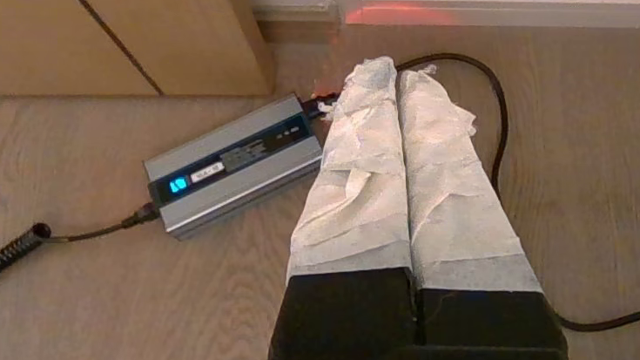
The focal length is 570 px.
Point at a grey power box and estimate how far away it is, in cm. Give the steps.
Position in the image: (260, 152)
Opposite edges: (154, 203), (311, 130)
Apparent size = √((311 − 154)² + (203 − 130)²) = 173 px
Actual size ≈ 21.6 cm
Depth = focal length × actual size ÷ apparent size = 570 × 21.6 ÷ 173 = 71.2 cm
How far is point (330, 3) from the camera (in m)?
0.800
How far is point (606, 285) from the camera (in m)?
0.668
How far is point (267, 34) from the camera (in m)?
0.844
